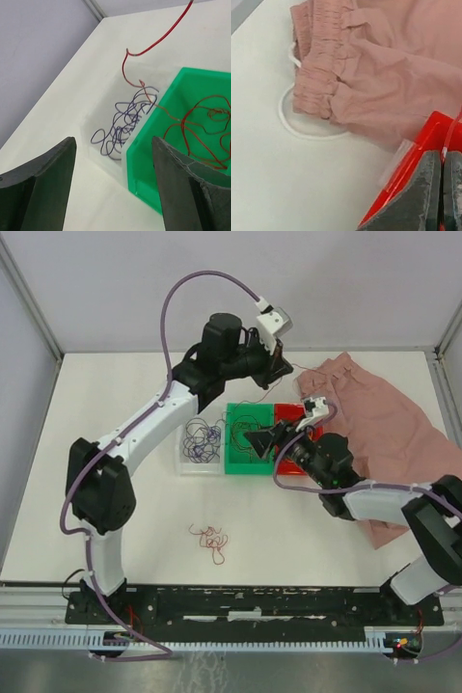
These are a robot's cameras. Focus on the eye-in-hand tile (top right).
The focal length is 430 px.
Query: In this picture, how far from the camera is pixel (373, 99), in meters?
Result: 0.404 meters
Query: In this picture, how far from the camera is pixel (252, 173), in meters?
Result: 0.447 meters
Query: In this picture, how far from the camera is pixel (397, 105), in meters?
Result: 0.403 meters
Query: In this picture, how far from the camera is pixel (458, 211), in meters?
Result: 0.087 meters
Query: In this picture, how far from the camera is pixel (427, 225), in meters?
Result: 0.082 meters
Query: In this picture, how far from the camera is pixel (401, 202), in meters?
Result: 0.097 meters
